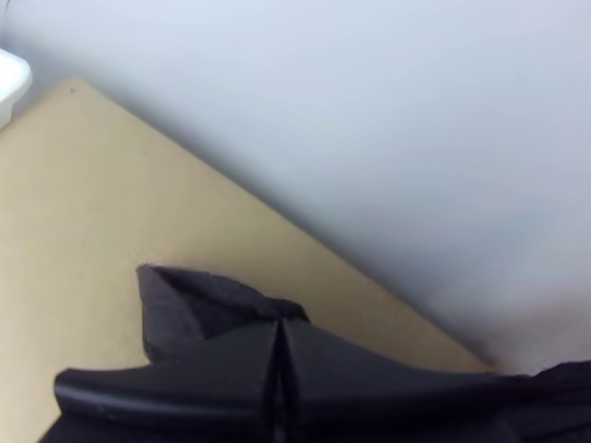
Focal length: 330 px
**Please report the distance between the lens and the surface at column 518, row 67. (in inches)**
12.9 in

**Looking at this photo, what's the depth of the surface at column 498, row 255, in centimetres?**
54.4 cm

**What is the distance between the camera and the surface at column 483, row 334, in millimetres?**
735 mm

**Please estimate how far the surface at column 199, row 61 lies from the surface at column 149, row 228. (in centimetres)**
27.1 cm

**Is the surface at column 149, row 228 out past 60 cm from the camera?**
no

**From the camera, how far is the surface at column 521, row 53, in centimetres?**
31.4 cm

